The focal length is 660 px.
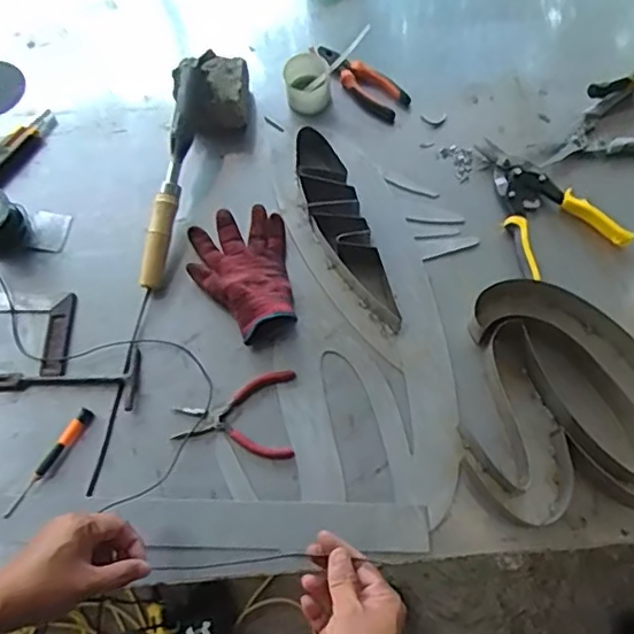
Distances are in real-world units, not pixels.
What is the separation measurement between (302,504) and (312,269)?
0.979 ft

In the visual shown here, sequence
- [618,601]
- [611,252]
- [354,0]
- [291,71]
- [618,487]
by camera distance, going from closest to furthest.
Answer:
[618,487]
[611,252]
[291,71]
[354,0]
[618,601]

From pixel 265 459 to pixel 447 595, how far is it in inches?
32.44

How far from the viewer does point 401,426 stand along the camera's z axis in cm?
78.5

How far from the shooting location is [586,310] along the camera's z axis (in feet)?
2.739

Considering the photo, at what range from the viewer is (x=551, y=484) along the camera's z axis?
0.750m

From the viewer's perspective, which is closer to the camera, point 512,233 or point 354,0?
point 512,233

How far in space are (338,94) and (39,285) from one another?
0.494 meters

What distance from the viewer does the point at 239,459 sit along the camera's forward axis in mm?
787

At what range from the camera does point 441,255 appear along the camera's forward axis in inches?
34.15

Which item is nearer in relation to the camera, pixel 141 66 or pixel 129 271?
pixel 129 271

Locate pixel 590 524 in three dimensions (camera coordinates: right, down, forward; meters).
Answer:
(0.310, 0.234, 0.738)

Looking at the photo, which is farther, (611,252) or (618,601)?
(618,601)

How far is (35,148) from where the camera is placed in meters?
0.962

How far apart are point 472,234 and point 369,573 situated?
1.557ft

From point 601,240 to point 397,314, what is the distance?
29.2 centimetres

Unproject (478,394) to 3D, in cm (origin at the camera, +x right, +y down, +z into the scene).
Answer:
(19.5, 9.3, 78.9)

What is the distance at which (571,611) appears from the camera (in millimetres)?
1372

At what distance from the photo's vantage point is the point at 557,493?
74.8 cm

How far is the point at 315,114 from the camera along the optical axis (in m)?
0.958

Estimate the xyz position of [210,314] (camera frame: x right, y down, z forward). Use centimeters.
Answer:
(-13.5, -0.4, 85.1)

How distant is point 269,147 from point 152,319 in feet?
0.973

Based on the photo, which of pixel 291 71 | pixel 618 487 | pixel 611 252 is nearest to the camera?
pixel 618 487
